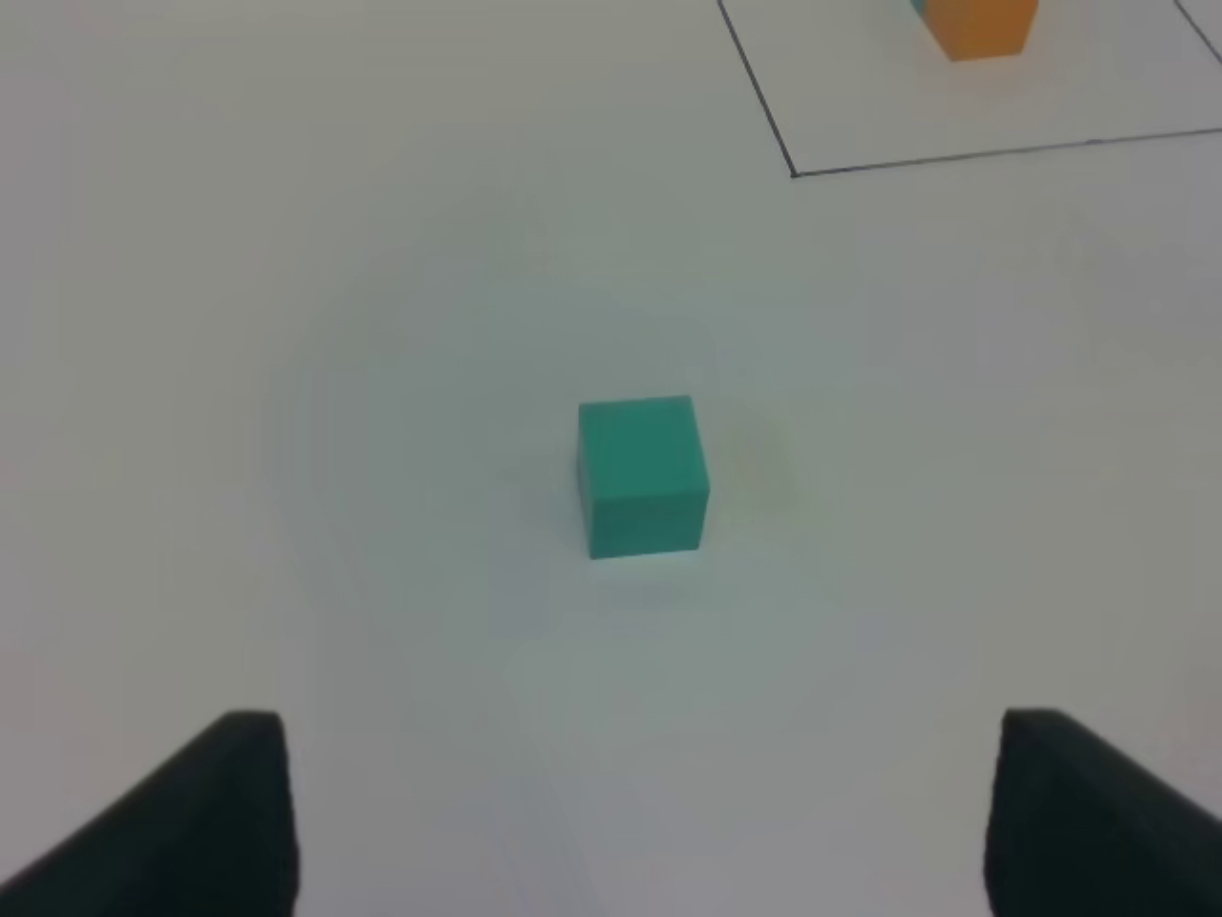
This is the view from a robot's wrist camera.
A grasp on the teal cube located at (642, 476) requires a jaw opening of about 4.2 centimetres.
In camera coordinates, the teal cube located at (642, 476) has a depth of 38.5 centimetres.
